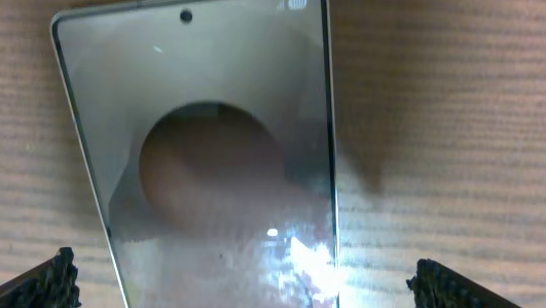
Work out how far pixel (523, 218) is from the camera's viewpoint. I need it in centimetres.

12.9 centimetres.

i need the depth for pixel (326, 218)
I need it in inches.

4.4 inches.

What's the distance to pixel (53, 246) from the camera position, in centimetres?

11.7 centimetres.

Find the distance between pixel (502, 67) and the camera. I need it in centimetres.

11.2 centimetres.

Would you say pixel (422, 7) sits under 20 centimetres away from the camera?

Yep.

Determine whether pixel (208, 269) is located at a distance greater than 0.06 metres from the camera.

Yep.

